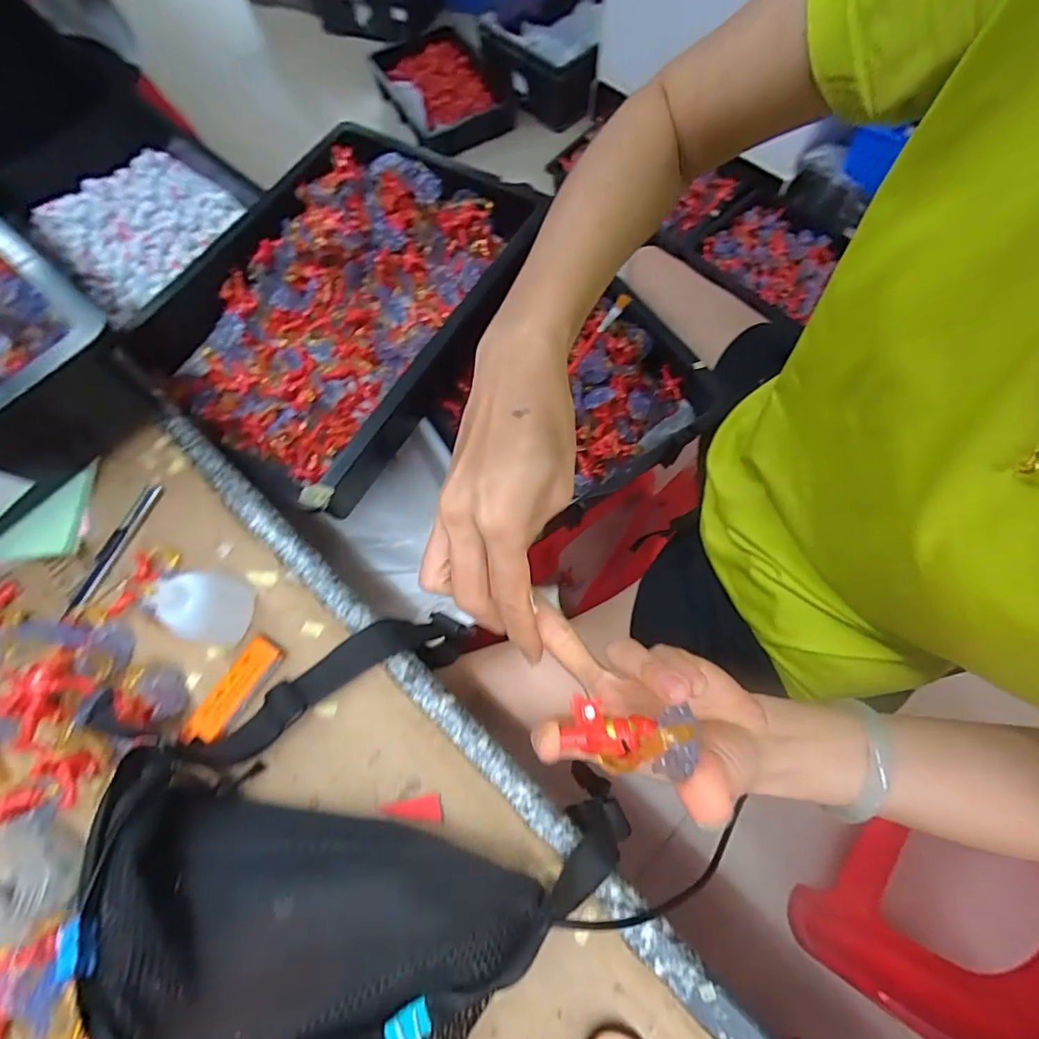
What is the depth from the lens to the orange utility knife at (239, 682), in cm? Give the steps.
Opposite edges: (269, 639), (188, 740)
Physical span across the line of sight ≈ 8.7 cm
Apparent span = sqrt((269 - 188)^2 + (740 - 639)^2) = 129 px
Focal length ≈ 530 px
Distance from the camera = focal length * physical span / apparent span = 530 * 8.7 / 129 = 35.7 cm
